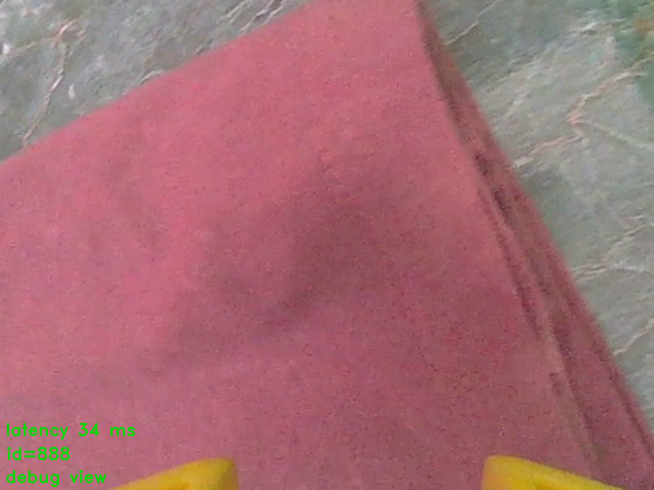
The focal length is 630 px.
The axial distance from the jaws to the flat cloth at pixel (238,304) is 3.8 centimeters.
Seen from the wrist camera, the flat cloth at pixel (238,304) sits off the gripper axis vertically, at 0.9 centimeters up.
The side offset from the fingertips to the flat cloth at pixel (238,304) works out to 2.4 centimeters left.
